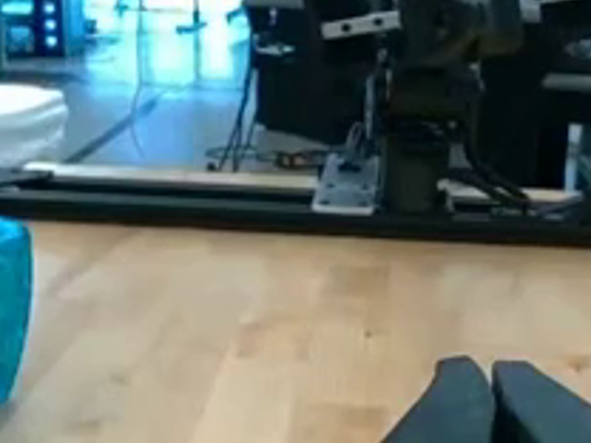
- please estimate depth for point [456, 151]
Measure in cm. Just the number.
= 77.1
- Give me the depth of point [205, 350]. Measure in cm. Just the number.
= 55.7
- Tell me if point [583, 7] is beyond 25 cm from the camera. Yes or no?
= Yes.
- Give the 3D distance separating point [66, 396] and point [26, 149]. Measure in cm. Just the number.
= 206.2
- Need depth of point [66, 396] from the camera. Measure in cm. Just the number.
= 50.4
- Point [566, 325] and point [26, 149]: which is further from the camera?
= point [26, 149]
